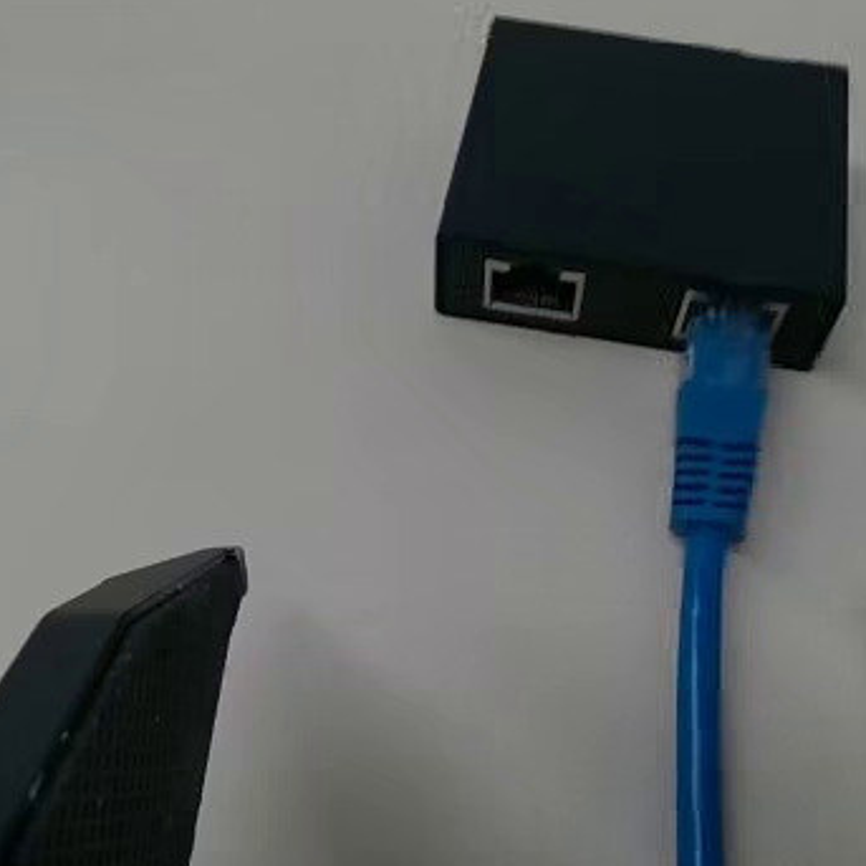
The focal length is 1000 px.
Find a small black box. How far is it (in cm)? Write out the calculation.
Pixel: (642, 183)
Opposite edges: (458, 165), (845, 221)
Size in the image = √((845 − 458)² + (221 − 165)²) = 391 px
True size ≈ 5.3 cm
Distance from the camera = focal length × true size ÷ size in the image = 1000 × 5.3 ÷ 391 = 13.6 cm
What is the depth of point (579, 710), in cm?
11.9
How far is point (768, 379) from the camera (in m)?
0.141
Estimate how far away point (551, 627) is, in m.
0.124
